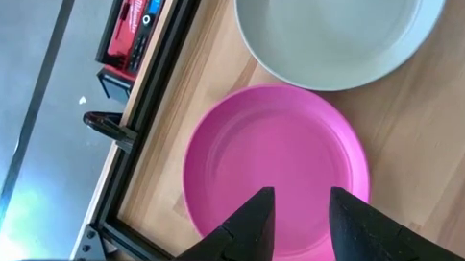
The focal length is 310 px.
### What forward distance along the approach axis separates the fingertips from the magenta plate at (x=276, y=164), in cm?
Roughly 20.9 cm ahead of the tips.

### For the magenta plate at (x=276, y=164), what's the left/right correction for the gripper, in cm?
1.3 cm to the left.

